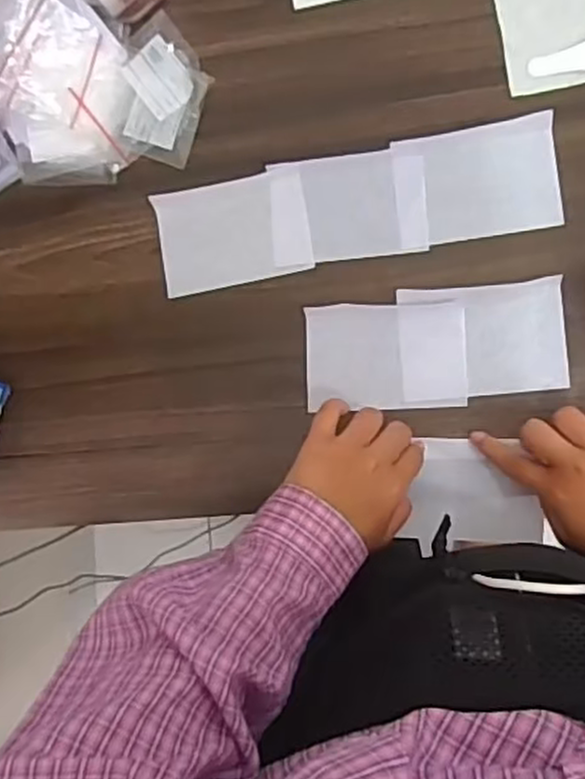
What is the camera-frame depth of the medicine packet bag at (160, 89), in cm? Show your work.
Edges: (169, 16), (131, 149)
True size across the line of sight ≈ 10.1 cm
Size in pixels = √((169 − 131)² + (149 − 16)²) = 138 px
Focal length ≈ 750 px
Depth = focal length × true size / size in pixels = 750 × 10.1 / 138 = 54.9 cm
